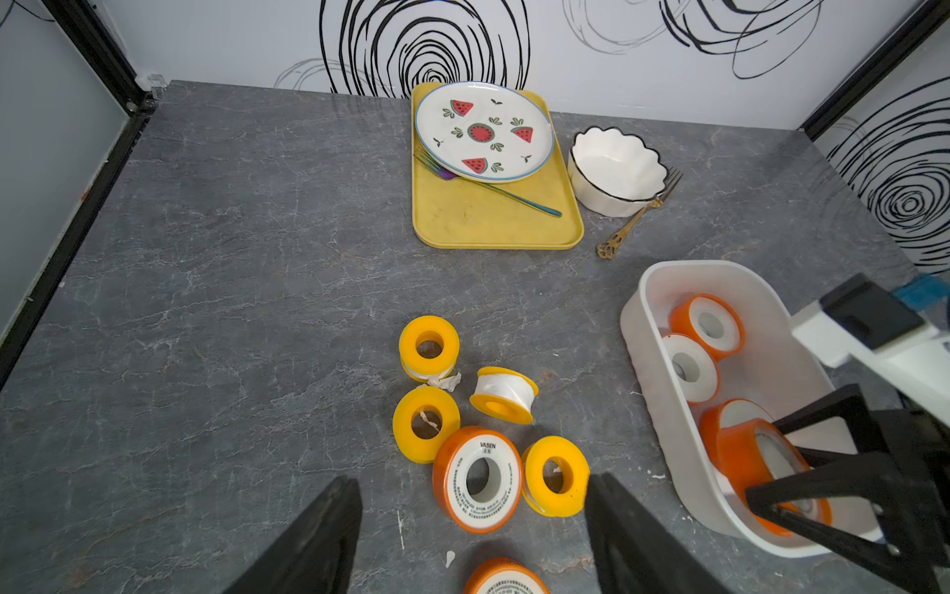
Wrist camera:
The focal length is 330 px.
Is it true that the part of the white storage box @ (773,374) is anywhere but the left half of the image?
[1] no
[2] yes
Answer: [2]
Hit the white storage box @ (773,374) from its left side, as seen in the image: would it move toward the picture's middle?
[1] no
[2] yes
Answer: [1]
